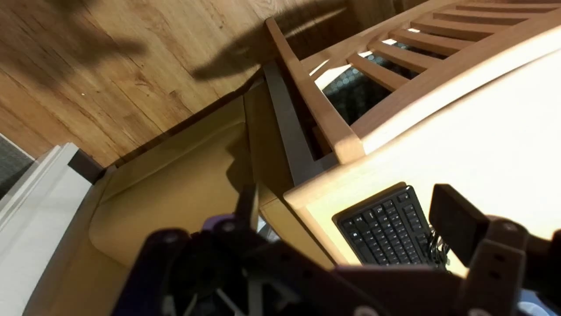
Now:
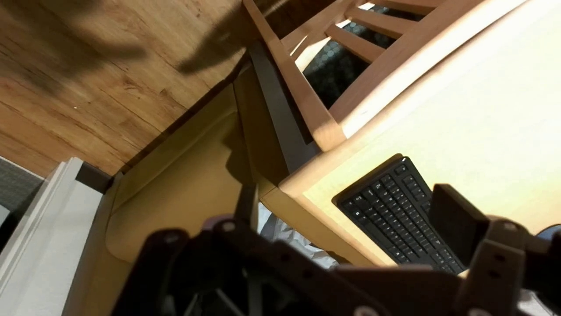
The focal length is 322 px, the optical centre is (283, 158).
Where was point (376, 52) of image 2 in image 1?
[400, 81]
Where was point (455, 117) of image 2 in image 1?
[460, 155]
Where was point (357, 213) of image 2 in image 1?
[355, 234]
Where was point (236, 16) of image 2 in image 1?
[257, 33]
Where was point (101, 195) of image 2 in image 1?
[90, 184]
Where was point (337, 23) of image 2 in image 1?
[359, 53]
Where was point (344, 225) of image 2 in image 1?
[338, 245]
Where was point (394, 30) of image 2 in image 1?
[419, 65]
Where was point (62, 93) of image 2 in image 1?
[73, 78]
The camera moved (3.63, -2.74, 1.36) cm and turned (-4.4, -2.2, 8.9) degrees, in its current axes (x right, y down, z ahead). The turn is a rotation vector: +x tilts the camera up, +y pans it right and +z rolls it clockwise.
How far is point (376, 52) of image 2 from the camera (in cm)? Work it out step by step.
In image 1: (400, 81)
Lens distortion: small
Corrected for the turn = (400, 81) rotated by (4.4, 2.2, -8.9) degrees = (401, 34)
Parallax in x = 401 - 376 = 25 px
Pixels from centre = 401 - 283 = 118 px
Depth = (focal length * move right - pixels from centre * move ahead) / parallax = (322 * 3.63 - 118 * 1.36) / 25 = (1168.86 - 160.48) / 25 = 1008.38 / 25 = 40.3 cm
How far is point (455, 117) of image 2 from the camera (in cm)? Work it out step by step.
In image 1: (460, 155)
Lens distortion: small
Corrected for the turn = (460, 155) rotated by (4.4, 2.2, -8.9) degrees = (473, 101)
Parallax in x = 473 - 455 = 18 px
Pixels from centre = 473 - 283 = 190 px
Depth = (focal length * move right - pixels from centre * move ahead) / parallax = (322 * 3.63 - 190 * 1.36) / 18 = (1168.86 - 258.4) / 18 = 910.46 / 18 = 50.6 cm
